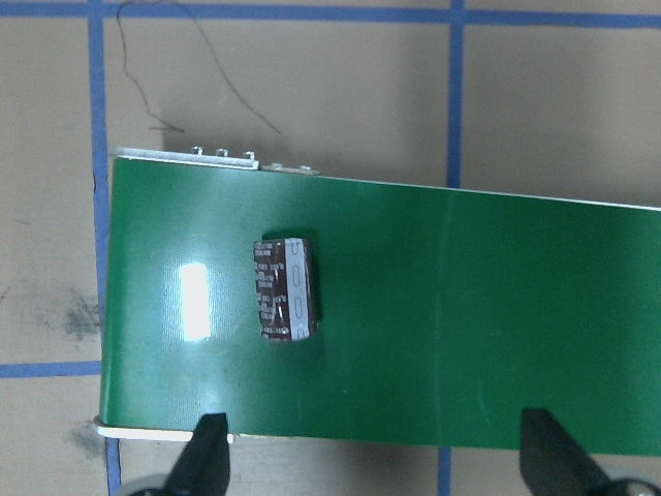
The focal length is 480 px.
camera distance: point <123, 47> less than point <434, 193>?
No.
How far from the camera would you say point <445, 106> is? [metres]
0.335
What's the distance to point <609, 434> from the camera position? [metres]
0.288
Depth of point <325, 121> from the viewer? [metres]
0.332
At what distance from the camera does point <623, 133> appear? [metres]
0.344
